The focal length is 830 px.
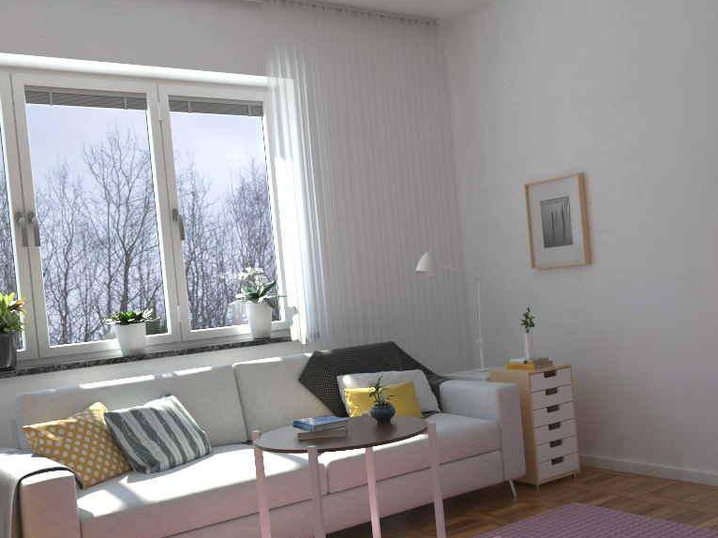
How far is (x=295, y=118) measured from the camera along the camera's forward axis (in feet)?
16.2

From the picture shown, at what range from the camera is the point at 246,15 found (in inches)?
192

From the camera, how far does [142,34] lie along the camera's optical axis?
178 inches

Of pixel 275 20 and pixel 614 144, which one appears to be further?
pixel 275 20

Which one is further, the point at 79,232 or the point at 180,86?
the point at 180,86

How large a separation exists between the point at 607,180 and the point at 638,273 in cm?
55

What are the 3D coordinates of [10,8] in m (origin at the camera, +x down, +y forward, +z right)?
(-1.25, 4.15, -1.67)

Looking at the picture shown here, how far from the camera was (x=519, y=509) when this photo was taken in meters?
4.07

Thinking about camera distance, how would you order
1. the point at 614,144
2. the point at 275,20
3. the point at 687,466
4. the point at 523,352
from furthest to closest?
the point at 523,352, the point at 275,20, the point at 614,144, the point at 687,466

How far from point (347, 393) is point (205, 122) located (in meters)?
1.83

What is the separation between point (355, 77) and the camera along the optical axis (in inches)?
203

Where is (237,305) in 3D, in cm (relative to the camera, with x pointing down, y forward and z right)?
(22, 498, -72)

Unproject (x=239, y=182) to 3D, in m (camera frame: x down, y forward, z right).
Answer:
(-0.52, 5.05, -0.71)

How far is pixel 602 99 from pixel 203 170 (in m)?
2.31

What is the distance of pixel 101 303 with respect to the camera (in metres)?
4.54

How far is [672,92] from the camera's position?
4241mm

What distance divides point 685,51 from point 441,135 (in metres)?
1.75

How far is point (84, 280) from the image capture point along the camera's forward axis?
450cm

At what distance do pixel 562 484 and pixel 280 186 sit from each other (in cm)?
231

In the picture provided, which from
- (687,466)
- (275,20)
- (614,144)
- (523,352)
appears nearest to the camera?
(687,466)

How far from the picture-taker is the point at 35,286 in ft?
14.2

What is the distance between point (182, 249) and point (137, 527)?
1963 millimetres

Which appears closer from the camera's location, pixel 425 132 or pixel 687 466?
pixel 687 466
